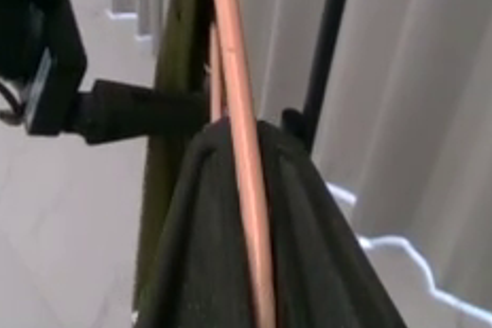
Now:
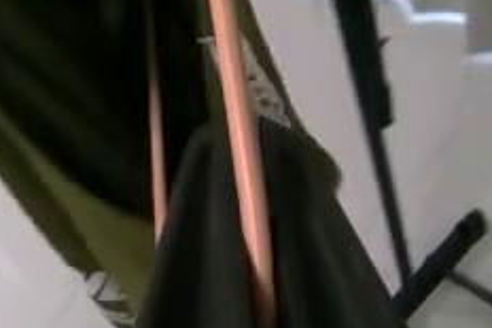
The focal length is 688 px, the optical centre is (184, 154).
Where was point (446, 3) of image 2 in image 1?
[346, 181]
